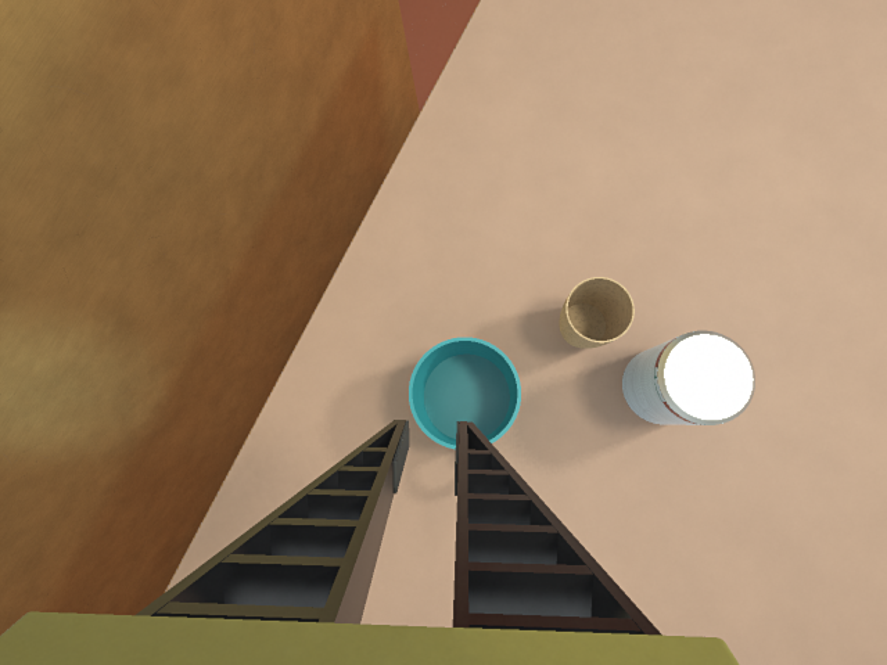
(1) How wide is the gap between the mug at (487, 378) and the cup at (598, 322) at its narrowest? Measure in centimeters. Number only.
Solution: 5.9
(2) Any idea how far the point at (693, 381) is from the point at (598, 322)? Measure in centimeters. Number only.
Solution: 13.0
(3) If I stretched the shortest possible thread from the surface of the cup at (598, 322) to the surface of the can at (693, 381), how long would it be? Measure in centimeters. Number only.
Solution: 2.9
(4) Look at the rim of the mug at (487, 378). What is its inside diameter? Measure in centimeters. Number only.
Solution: 9.0
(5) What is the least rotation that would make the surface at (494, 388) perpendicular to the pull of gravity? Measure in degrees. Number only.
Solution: 0
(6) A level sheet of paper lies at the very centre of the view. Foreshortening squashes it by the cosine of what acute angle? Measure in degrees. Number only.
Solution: 10
